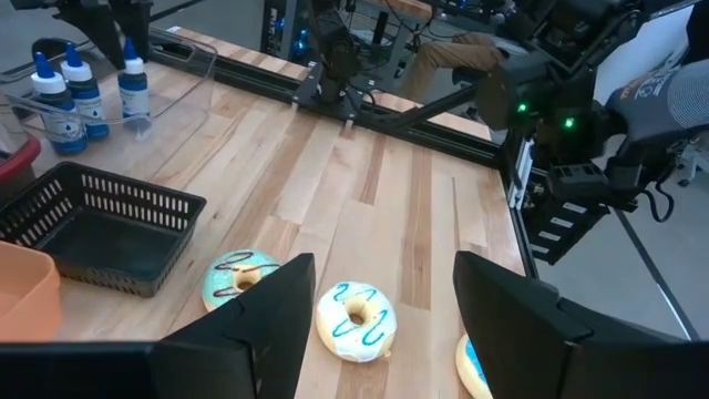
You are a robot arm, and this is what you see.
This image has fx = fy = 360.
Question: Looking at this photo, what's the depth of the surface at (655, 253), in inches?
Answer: Depth: 87.8 inches.

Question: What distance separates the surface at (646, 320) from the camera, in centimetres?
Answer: It's 175.5 centimetres away.

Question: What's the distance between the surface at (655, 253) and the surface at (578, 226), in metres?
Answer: Just about 2.069 metres.

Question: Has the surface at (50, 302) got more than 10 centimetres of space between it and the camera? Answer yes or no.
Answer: yes

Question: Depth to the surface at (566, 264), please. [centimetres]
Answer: 193.0 centimetres or so.

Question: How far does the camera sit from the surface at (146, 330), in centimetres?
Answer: About 32.2 centimetres from the camera.

